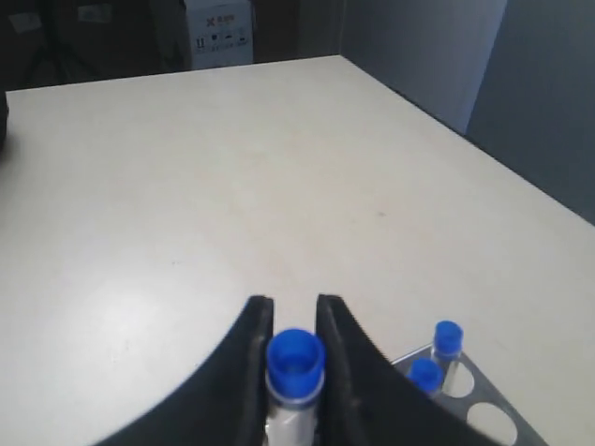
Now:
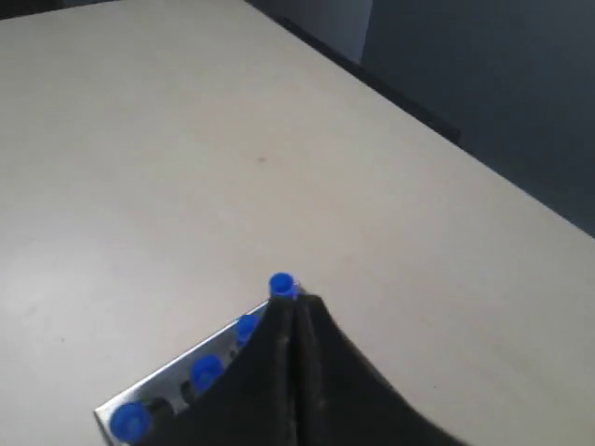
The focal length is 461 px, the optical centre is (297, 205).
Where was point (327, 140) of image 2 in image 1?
[448, 201]
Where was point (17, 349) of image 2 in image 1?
[158, 362]
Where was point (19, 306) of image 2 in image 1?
[162, 323]
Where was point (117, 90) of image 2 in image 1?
[251, 139]
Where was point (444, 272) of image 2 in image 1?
[580, 352]
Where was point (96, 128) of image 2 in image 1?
[233, 171]
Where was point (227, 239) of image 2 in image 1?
[349, 286]
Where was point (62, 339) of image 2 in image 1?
[197, 359]
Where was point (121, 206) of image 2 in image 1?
[252, 243]
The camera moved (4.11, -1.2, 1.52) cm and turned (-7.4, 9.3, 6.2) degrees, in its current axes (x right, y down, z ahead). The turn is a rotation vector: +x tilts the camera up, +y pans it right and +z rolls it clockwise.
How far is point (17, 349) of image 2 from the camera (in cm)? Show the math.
Same point in image 1: (158, 362)
Lens distortion: small
With the camera's turn undone = (158, 362) rotated by (7.4, -9.3, -6.2) degrees = (94, 324)
Shift in x = 94 − 17 = 77 px
Pixels from centre = 94 − 297 = -203 px
Depth = (focal length × move right − pixels from centre × move ahead) / shift = (461 × 4.11 − (-203) × 1.52) / 77 = (1894.71 − (-308.56)) / 77 = 2203.27 / 77 = 28.6 cm
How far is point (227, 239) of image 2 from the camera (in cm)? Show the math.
Same point in image 1: (349, 286)
Lens distortion: small
With the camera's turn undone = (349, 286) rotated by (7.4, -9.3, -6.2) degrees = (279, 223)
Shift in x = 279 − 227 = 52 px
Pixels from centre = 279 − 297 = -18 px
Depth = (focal length × move right − pixels from centre × move ahead) / shift = (461 × 4.11 − (-18) × 1.52) / 52 = (1894.71 − (-27.36)) / 52 = 1922.07 / 52 = 37.0 cm
